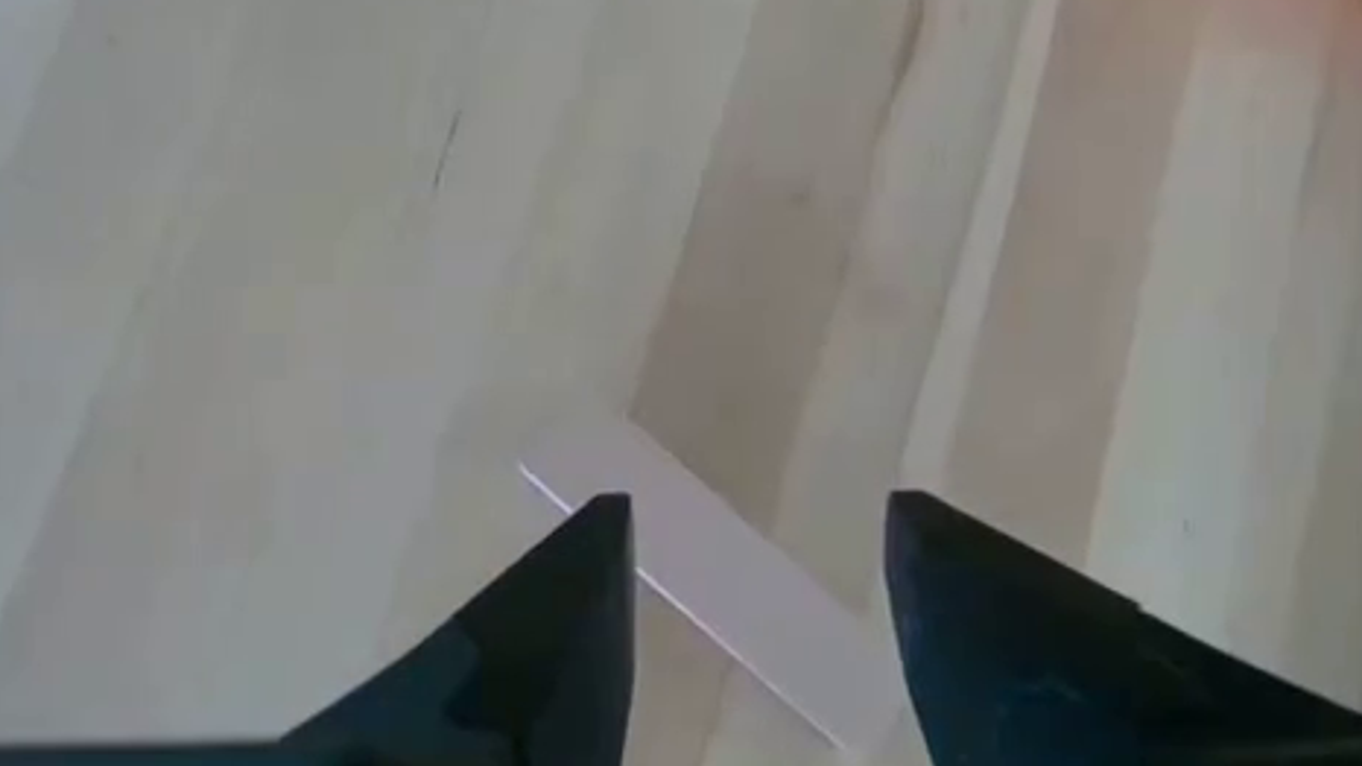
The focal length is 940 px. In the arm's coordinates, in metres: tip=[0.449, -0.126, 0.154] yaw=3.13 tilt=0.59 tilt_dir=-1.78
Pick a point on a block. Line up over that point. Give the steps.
Block: at (699, 594)
Going straight down, the gripper lands at: (632, 576)
Offset right in the picture ≈ 0.020 m
Offset up in the picture ≈ -0.005 m
Picture right, in the arm's axes = (cos(yaw), sin(yaw)) = (cos(3.13), sin(3.13)) = (-1.000, 0.012)
Picture up, in the arm's axes = (-sin(yaw), cos(yaw)) = (-0.012, -1.000)
Move = offset right × picture right + offset up × picture up = 0.020 × (-1.000, 0.012) + (-0.005) × (-0.012, -1.000) = (-0.020, 0.005) m
New position = tip + move = (0.449, -0.126) + (-0.020, 0.005) = (0.429, -0.121) m
Distance to move = √((-0.020)² + 0.005²) = 0.021 m
Lined up before moving (within 0.02 m)? 0.021 ≥ 0.02, so no
